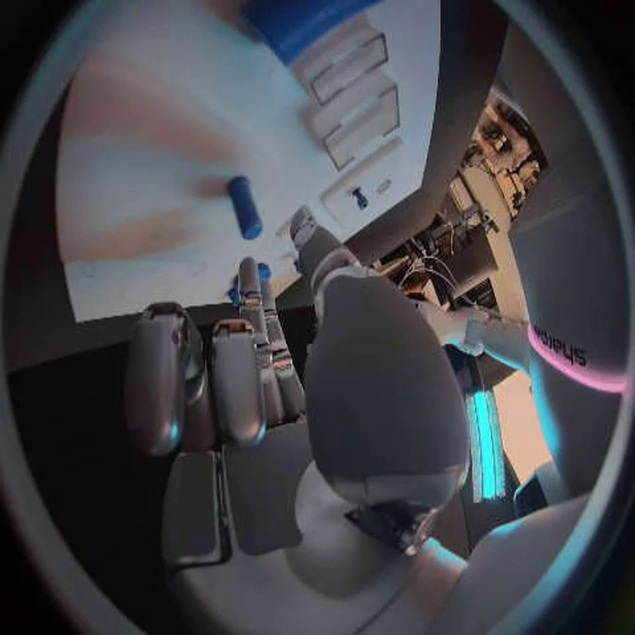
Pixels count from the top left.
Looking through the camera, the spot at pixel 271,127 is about 3.8 inches away.
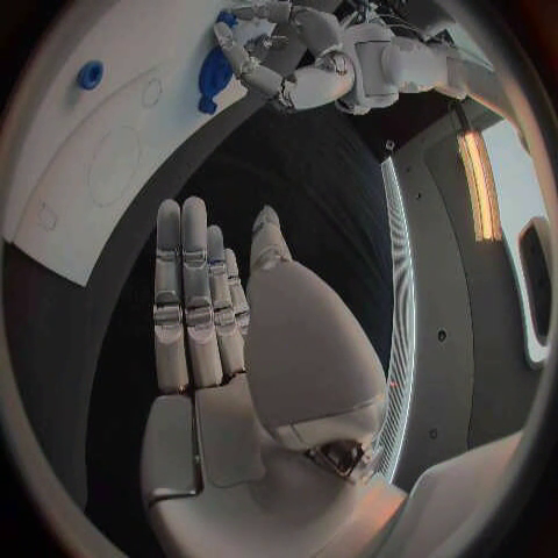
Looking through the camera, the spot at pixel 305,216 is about 28.7 inches away.
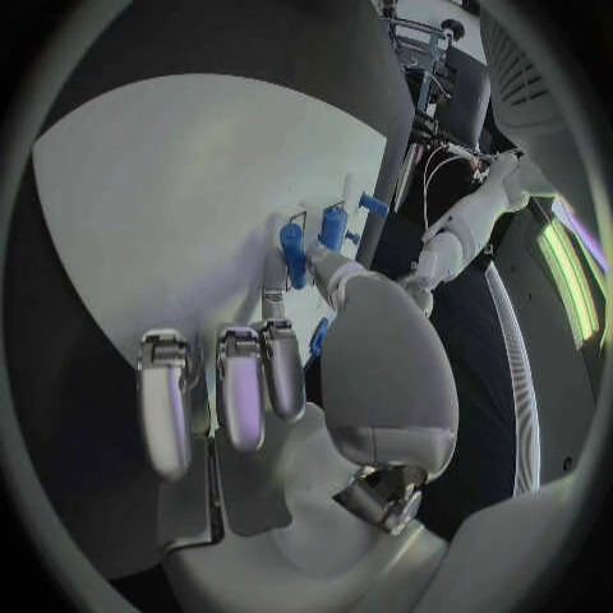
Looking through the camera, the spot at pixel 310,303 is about 9.6 inches away.
